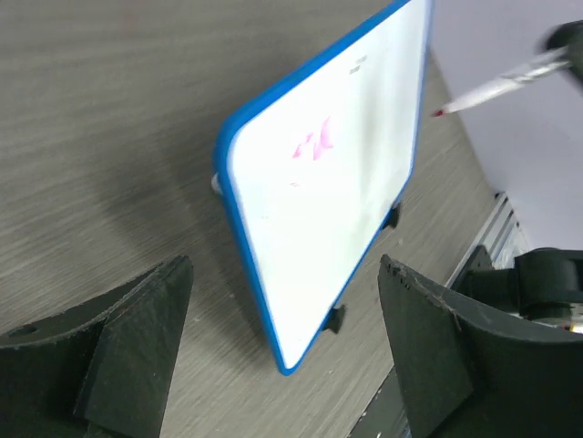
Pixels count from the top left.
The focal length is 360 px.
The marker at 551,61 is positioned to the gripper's right.
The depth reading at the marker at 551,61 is 0.17 m.
